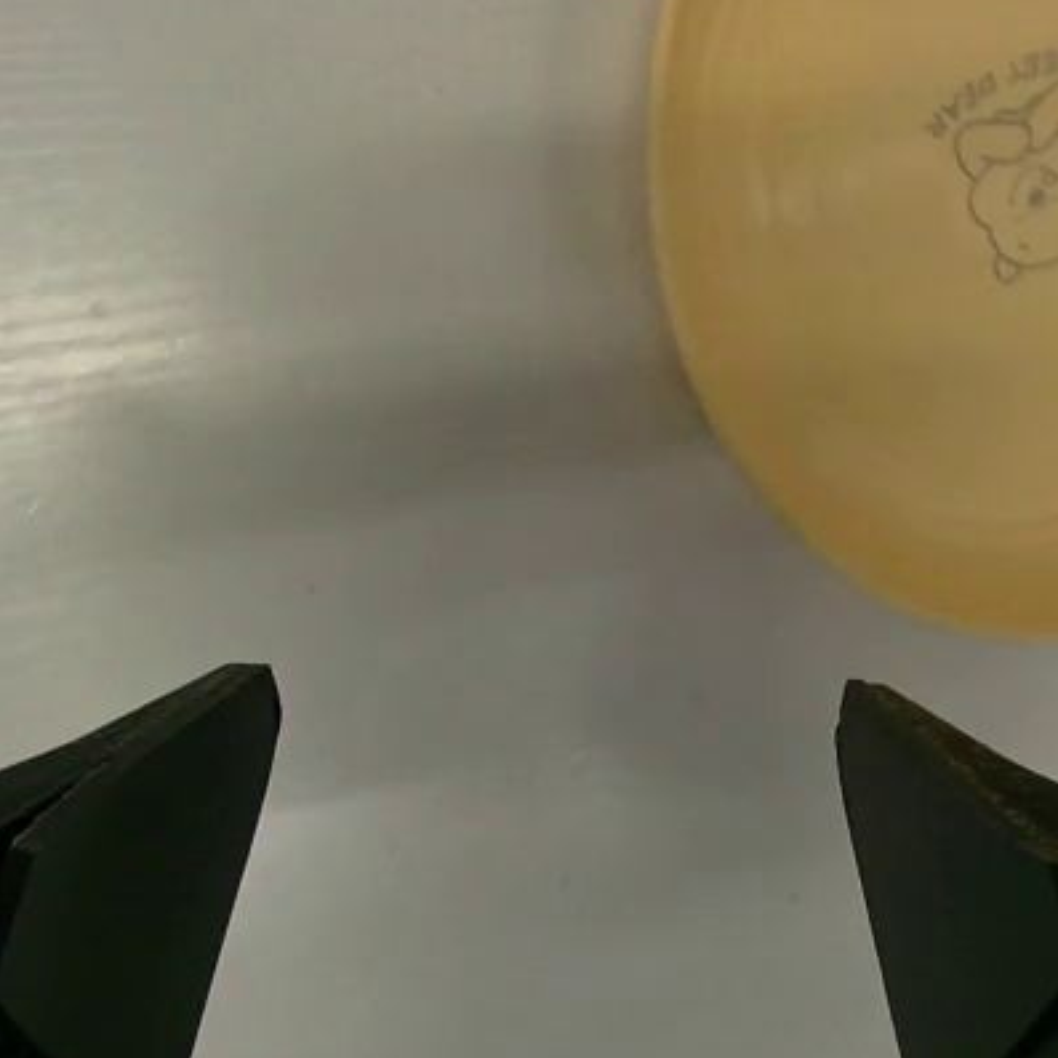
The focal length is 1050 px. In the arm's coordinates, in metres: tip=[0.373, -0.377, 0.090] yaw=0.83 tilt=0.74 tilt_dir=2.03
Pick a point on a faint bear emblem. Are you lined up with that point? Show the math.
Faint bear emblem: pixel (1027, 158)
Spot straight below the gripper: (452, 596)
Error right in the picture: about 0.127 m
Error up in the picture: about 0.092 m
Picture right, in the arm's axes = (cos(yaw), sin(yaw)) = (cos(0.83), sin(0.83)) = (0.675, 0.738)
Picture up, in the arm's axes = (-sin(yaw), cos(yaw)) = (-0.738, 0.675)
Move = error right * picture right + error up * picture up = 0.127 * (0.675, 0.738) + 0.092 * (-0.738, 0.675) = (0.018, 0.156) m
Target = tip + move = (0.373, -0.377) + (0.018, 0.156) = (0.391, -0.221) m
Distance to move = sqrt(0.018^2 + 0.156^2) = 0.157 m
Lined up (within 0.02 m)? 0.157 >= 0.02, so no
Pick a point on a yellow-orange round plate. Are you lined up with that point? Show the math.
Yellow-orange round plate: pixel (1051, 227)
Spot straight below the gripper: (452, 596)
Error right in the picture: about 0.135 m
Error up in the picture: about 0.077 m
Picture right, in the arm's axes = (cos(yaw), sin(yaw)) = (cos(0.83), sin(0.83)) = (0.675, 0.738)
Picture up, in the arm's axes = (-sin(yaw), cos(yaw)) = (-0.738, 0.675)
Move = error right * picture right + error up * picture up = 0.135 * (0.675, 0.738) + 0.077 * (-0.738, 0.675) = (0.034, 0.152) m
Target = tip + move = (0.373, -0.377) + (0.034, 0.152) = (0.407, -0.225) m
Distance to move = sqrt(0.034^2 + 0.152^2) = 0.156 m
Lined up (within 0.02 m)? 0.156 >= 0.02, so no
